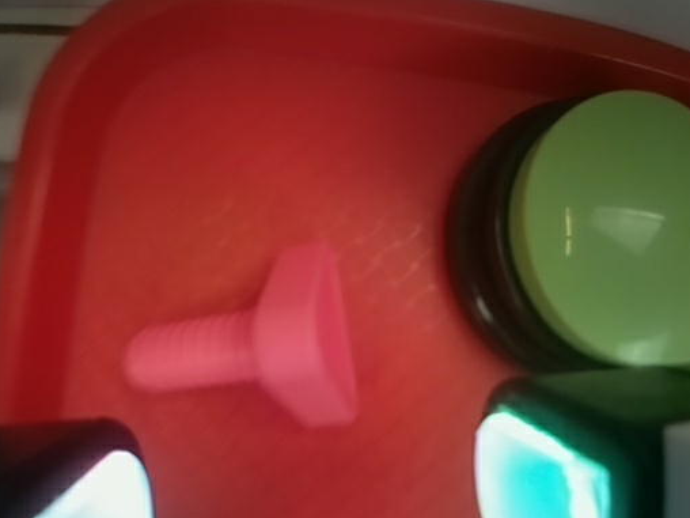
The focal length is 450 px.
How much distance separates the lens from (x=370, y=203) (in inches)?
5.43

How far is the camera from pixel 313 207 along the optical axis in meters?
0.136

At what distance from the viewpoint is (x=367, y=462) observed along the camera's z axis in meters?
0.128

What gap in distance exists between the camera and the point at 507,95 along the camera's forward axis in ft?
0.479

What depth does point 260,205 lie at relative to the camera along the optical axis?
0.442ft

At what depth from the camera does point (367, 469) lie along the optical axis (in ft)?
0.420
